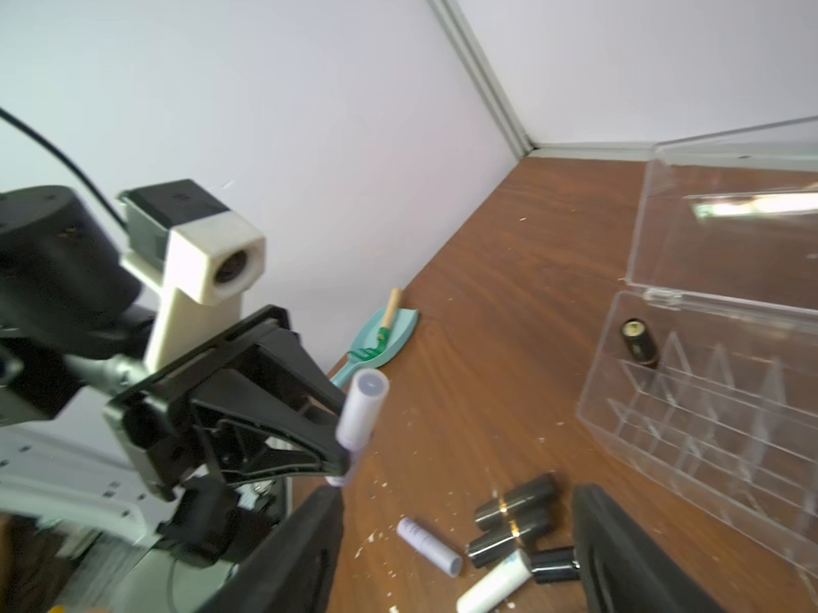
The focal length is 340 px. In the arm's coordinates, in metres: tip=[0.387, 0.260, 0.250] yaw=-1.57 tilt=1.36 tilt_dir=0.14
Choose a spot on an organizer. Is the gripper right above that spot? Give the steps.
Organizer: at (768, 420)
Spot straight below the gripper: below the picture
Gap right in the picture: about 0.130 m
Gap up in the picture: about 0.096 m
Picture right, in the arm's axes = (cos(yaw), sin(yaw)) = (cos(-1.57), sin(-1.57)) = (0.001, -1.000)
Picture up, in the arm's axes = (-sin(yaw), cos(yaw)) = (1.000, 0.001)
Move = gap right * picture right + gap up * picture up = 0.130 * (0.001, -1.000) + 0.096 * (1.000, 0.001) = (0.096, -0.130) m
Goal = tip + move = (0.387, 0.260) + (0.096, -0.130) = (0.483, 0.130) m
Distance to move = sqrt(0.096^2 + (-0.130)^2) = 0.162 m
Lined up (within 0.02 m)? 0.162 >= 0.02, so no
